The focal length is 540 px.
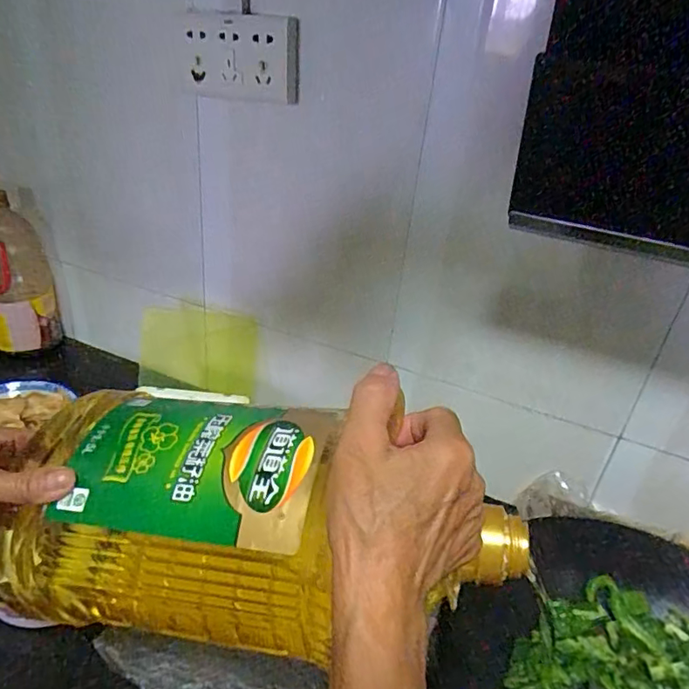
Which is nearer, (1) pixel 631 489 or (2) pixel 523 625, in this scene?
(2) pixel 523 625

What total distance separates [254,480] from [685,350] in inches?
19.76

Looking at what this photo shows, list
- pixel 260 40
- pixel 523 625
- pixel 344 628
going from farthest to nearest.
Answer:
pixel 260 40 > pixel 523 625 > pixel 344 628

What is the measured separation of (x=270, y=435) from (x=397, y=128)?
483mm

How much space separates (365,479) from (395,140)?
55.1 cm

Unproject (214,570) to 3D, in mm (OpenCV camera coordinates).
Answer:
(-89, 155, 369)

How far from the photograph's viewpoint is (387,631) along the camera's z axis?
22.0cm

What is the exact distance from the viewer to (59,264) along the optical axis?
91.2 centimetres

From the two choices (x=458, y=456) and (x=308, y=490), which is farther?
(x=308, y=490)

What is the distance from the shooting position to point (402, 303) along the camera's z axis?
72.2cm

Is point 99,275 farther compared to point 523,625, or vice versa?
point 99,275

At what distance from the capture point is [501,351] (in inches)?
27.02

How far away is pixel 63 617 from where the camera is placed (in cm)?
37.3

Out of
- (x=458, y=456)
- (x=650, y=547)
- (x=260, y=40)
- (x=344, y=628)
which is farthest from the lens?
(x=260, y=40)

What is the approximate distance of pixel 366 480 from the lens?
247 mm

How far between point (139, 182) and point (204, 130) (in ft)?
0.602

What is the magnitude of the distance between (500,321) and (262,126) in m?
0.405

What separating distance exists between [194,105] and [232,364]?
378 millimetres

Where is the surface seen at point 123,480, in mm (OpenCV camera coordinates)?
(-141, 87, 341)

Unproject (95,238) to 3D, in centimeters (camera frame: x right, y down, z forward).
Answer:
(-43.0, -18.3, 92.2)

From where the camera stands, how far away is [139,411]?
391 mm

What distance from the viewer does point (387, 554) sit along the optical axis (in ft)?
0.765

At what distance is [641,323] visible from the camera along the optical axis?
0.595 metres
